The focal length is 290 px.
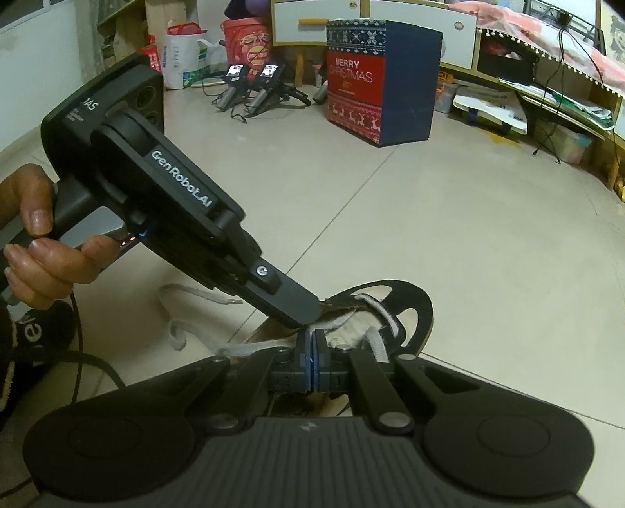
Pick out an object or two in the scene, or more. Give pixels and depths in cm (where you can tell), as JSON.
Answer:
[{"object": "grey lace", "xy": [250, 348]}, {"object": "black-and-cream shoe", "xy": [407, 309], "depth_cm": 28.2}]

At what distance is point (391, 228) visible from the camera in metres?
0.408

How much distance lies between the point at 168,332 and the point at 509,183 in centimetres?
69.2

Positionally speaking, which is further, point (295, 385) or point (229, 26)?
point (229, 26)

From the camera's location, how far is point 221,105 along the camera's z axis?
83.8 centimetres

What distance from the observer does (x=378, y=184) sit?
0.494 metres

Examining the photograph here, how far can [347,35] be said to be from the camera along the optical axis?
50.0 cm

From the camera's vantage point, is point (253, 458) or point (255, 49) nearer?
point (253, 458)

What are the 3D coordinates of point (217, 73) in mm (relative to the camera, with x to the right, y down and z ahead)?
(-551, -1066, 1412)

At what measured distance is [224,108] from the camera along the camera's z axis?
84.8 cm

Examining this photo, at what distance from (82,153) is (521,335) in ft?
1.398

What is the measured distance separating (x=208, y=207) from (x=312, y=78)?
1.200 m

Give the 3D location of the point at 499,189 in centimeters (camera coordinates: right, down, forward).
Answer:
(39.1, -13.8, 51.2)

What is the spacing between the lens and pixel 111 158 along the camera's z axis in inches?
3.81

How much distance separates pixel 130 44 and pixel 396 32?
206.2 centimetres

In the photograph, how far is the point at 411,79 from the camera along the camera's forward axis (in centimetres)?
52.5

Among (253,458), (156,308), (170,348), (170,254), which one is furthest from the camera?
(156,308)

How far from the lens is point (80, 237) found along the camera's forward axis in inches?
4.57
